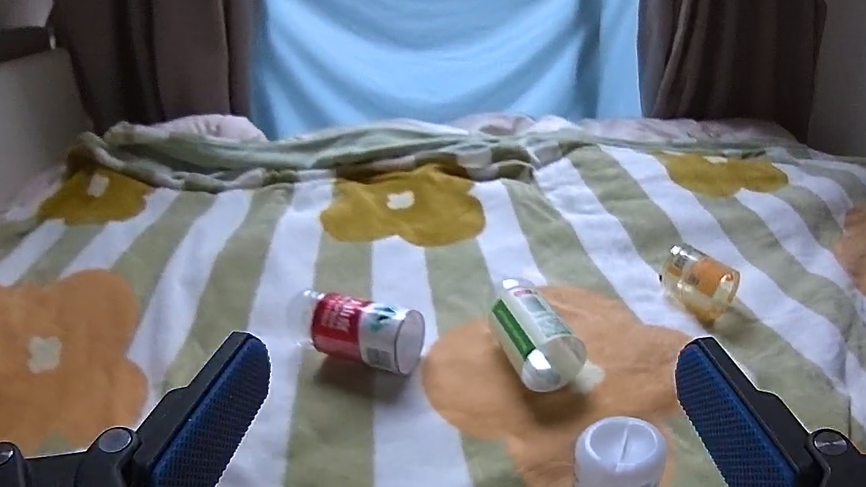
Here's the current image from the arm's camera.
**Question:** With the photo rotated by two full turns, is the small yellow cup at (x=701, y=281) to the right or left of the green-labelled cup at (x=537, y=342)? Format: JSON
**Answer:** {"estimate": "right"}

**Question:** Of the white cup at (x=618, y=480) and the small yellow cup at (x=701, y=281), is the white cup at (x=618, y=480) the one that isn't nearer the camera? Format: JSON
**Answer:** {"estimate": "no"}

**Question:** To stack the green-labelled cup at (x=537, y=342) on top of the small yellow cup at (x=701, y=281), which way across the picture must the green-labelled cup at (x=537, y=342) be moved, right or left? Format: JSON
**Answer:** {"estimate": "right"}

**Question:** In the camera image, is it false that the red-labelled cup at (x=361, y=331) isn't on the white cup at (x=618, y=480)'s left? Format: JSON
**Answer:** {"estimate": "yes"}

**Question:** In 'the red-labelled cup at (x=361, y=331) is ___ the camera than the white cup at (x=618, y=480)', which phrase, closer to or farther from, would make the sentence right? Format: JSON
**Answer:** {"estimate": "farther from"}

